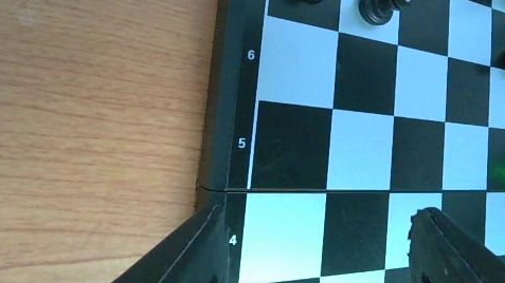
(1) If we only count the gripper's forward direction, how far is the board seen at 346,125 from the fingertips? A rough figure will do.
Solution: 7 cm
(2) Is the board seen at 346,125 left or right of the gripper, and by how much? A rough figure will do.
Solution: Right: 1 cm
